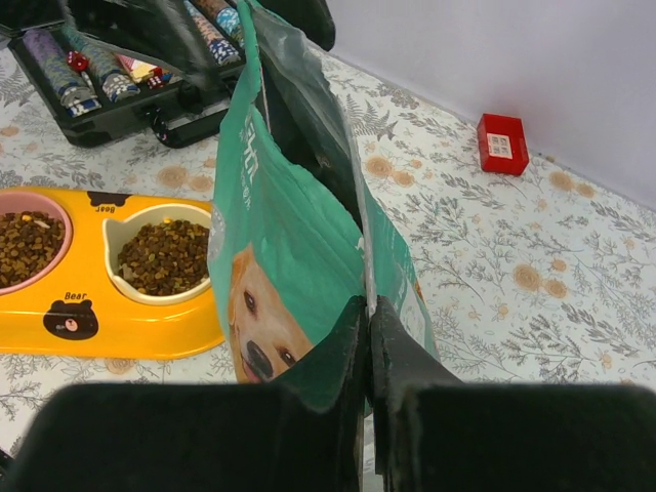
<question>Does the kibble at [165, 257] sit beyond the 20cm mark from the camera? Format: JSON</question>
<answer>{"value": true}</answer>
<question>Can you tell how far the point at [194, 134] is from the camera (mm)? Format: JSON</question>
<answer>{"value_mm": 649}</answer>
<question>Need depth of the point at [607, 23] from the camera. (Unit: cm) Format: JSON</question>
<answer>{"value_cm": 53.2}</answer>
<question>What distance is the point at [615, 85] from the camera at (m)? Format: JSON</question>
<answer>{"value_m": 0.576}</answer>
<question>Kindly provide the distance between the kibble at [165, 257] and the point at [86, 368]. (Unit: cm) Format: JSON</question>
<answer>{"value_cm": 13.7}</answer>
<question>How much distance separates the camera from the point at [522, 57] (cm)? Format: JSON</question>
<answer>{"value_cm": 62.6}</answer>
